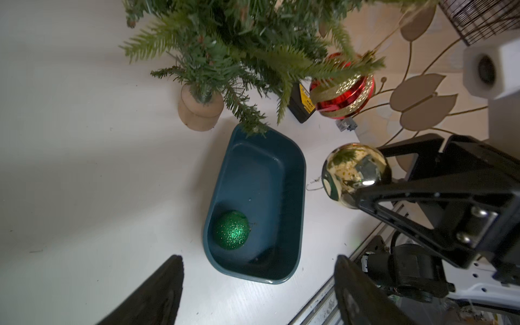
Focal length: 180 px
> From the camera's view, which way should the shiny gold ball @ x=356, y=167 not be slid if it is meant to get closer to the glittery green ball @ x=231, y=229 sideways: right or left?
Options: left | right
right
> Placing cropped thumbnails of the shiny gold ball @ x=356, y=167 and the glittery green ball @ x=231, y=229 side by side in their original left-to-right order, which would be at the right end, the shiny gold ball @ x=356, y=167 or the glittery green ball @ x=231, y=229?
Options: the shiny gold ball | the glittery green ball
the shiny gold ball
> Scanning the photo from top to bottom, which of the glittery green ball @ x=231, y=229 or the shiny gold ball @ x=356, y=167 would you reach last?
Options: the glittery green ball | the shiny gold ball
the glittery green ball
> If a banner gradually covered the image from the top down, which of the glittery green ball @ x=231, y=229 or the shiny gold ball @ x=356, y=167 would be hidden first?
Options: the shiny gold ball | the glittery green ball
the shiny gold ball
